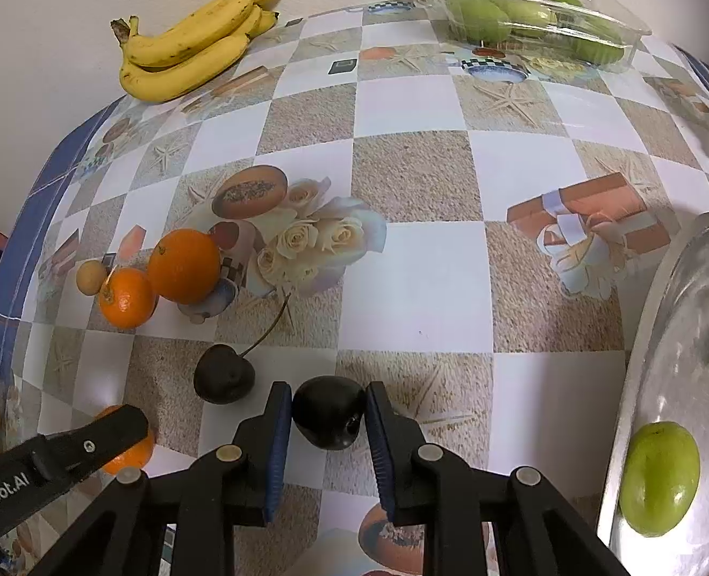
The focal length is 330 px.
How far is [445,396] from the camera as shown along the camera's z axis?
123mm

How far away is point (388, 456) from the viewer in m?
0.077

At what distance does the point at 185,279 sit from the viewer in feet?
0.478

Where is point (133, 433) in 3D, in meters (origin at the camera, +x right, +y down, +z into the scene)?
(-0.100, 0.066, 0.115)

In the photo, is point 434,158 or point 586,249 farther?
point 434,158

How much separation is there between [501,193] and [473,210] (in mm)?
19

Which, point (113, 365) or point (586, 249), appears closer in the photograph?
point (586, 249)

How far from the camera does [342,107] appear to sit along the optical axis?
196 millimetres

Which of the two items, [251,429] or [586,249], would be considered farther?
[586,249]

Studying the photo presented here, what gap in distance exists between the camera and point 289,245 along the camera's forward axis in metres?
0.166

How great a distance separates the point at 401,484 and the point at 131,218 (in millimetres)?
260

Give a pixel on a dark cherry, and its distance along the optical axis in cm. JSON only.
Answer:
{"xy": [329, 419], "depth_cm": 10.7}

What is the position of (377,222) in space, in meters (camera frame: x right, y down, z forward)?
(0.011, -0.032, 0.159)

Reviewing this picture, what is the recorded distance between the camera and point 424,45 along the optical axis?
0.696 ft

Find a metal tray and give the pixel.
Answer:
(670, 368)

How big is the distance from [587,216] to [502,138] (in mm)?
64

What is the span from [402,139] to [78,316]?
0.270 metres

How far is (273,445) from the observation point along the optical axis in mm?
79

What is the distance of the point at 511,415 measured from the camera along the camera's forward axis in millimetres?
114
